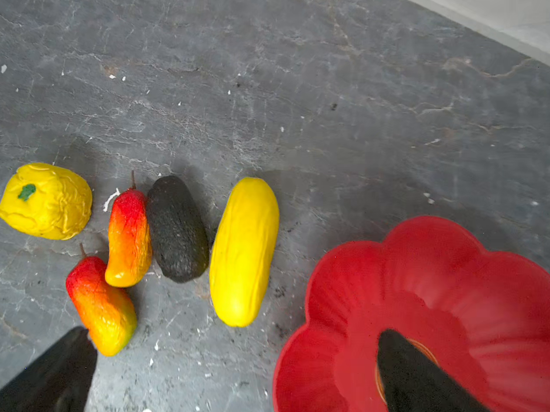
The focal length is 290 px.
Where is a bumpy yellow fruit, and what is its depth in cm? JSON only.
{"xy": [46, 201], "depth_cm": 24.4}
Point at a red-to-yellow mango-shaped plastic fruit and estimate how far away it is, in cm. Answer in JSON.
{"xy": [104, 306], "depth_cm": 25.1}
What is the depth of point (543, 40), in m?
0.352
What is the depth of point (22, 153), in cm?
31.5
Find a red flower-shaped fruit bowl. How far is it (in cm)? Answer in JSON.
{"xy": [481, 309], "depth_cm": 26.4}
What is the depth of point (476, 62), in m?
0.344
